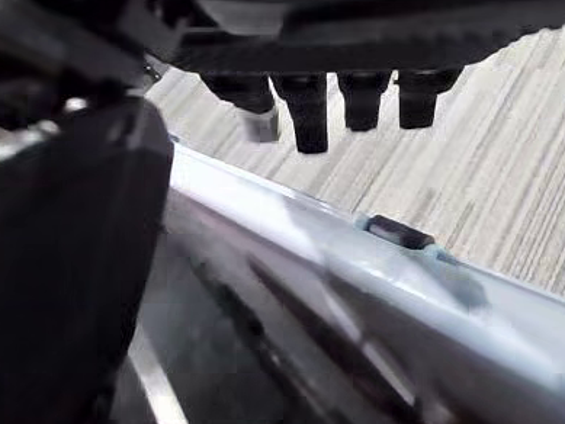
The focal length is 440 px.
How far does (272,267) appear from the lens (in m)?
0.163

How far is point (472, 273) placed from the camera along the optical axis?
141mm

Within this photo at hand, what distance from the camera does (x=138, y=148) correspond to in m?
0.062

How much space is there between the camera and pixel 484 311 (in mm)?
133

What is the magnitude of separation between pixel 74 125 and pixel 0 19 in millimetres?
14

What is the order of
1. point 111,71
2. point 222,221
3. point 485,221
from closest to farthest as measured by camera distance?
1. point 111,71
2. point 222,221
3. point 485,221

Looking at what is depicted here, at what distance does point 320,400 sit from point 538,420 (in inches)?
2.49

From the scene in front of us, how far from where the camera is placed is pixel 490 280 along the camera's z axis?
0.140 meters

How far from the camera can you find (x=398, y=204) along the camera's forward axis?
0.780 metres

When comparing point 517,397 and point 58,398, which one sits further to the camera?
point 517,397

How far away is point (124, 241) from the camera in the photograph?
65mm

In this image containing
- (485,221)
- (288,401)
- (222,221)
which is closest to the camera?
(288,401)

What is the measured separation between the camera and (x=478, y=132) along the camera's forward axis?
77.5 centimetres

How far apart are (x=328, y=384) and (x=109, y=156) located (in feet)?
0.292

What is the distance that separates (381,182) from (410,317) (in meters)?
0.705

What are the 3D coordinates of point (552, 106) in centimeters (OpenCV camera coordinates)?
(46.1, -17.9, 73.0)

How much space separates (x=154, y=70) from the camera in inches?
2.63

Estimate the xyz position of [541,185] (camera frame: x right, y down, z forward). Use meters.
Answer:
(0.403, -0.042, 0.677)

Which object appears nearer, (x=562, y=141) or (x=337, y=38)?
(x=337, y=38)

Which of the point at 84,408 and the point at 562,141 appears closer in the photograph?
the point at 84,408

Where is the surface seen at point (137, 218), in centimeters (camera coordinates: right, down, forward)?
(-2.2, 0.1, 6.6)

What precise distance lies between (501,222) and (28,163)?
730mm

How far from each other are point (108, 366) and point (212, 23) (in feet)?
0.186
